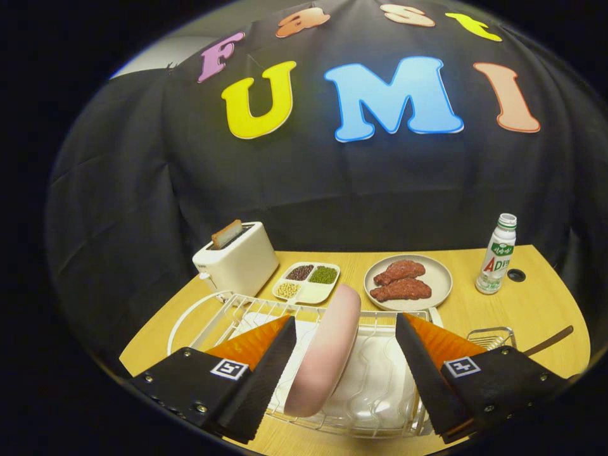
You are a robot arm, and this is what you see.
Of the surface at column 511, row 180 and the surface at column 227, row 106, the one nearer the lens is the surface at column 511, row 180.
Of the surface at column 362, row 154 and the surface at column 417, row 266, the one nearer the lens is the surface at column 417, row 266.
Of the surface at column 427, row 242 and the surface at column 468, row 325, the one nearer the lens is the surface at column 468, row 325.
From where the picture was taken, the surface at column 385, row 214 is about 55.6 centimeters away.
